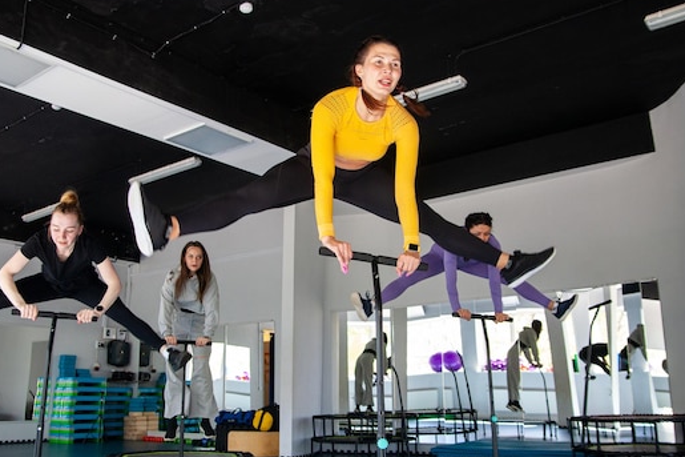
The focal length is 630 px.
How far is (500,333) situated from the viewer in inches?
282

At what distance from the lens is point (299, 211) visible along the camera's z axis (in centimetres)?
794

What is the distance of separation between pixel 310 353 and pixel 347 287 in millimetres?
983

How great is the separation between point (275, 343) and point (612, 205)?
4.89 m

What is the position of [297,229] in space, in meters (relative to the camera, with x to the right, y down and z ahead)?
(-0.57, 0.02, 7.87)

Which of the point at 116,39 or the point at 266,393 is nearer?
the point at 116,39

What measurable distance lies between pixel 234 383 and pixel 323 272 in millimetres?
2518

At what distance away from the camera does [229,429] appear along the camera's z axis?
8183 millimetres

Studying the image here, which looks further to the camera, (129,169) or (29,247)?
(129,169)

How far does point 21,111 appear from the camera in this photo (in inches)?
255

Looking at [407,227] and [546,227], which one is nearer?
[407,227]

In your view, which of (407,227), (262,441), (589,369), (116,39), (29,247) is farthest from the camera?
(262,441)

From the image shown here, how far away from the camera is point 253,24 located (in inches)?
202

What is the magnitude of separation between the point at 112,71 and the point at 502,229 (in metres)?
4.60

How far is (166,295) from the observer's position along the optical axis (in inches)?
190

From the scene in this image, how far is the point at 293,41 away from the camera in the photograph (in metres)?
5.36

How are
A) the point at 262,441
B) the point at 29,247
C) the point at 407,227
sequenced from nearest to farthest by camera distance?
the point at 407,227 < the point at 29,247 < the point at 262,441

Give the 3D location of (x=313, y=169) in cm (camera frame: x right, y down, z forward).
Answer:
(-12, -23, 253)

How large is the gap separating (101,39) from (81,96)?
0.53 m

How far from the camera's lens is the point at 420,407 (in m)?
7.71

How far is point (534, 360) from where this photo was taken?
6.89 meters

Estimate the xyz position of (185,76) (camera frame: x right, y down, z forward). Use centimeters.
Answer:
(-141, -137, 568)

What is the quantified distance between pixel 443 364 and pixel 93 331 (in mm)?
7017
